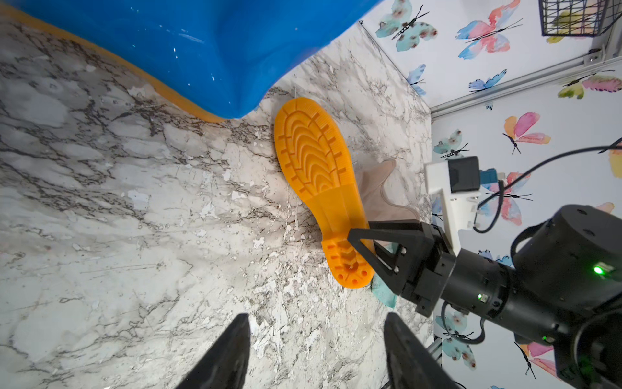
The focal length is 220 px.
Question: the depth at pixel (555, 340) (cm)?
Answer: approximately 20.8 cm

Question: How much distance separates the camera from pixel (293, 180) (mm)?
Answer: approximately 284 mm

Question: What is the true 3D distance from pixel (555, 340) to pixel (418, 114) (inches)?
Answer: approximately 24.5 in

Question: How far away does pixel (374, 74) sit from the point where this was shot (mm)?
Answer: approximately 510 mm

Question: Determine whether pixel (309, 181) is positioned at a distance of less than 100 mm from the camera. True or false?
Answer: false

